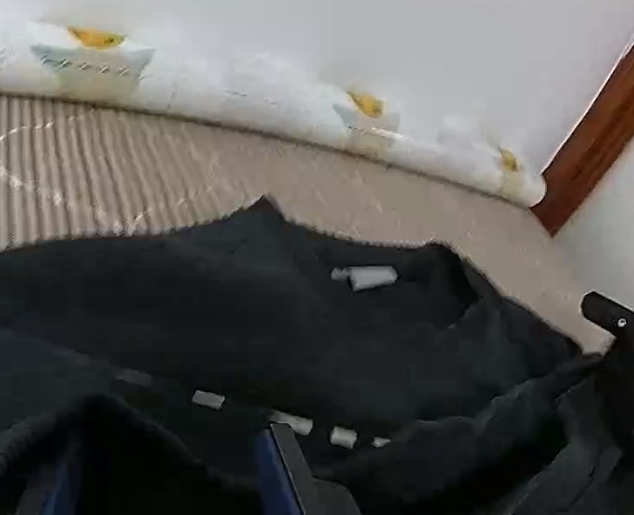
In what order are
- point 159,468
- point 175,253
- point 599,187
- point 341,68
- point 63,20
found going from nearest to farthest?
point 159,468, point 175,253, point 63,20, point 341,68, point 599,187

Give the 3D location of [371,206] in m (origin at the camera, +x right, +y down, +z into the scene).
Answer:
(0.045, -0.040, 0.430)

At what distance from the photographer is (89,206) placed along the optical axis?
27.2cm

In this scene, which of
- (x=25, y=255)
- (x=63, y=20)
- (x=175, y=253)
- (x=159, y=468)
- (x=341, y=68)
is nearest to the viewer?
(x=159, y=468)

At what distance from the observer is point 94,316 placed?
0.200m

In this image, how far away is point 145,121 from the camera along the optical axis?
1.183 feet

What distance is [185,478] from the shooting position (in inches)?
5.04

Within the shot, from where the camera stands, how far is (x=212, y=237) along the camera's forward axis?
270 mm

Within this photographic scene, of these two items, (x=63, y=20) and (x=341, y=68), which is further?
(x=341, y=68)

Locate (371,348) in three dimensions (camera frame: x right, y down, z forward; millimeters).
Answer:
(30, 47, 283)

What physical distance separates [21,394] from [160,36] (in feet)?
0.966

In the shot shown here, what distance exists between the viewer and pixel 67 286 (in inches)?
7.74

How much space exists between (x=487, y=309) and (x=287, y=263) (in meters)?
0.165

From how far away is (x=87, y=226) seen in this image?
261mm

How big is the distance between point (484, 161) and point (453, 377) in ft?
1.123

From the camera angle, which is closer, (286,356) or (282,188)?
(286,356)

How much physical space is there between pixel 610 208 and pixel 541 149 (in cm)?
14.5

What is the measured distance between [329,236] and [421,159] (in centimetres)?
21.7

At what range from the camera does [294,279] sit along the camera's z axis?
10.82 inches

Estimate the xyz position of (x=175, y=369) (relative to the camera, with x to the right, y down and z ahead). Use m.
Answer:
(-0.056, 0.045, 0.208)

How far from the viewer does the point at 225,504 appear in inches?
5.19

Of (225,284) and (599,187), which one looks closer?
(225,284)

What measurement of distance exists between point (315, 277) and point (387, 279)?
0.063 m
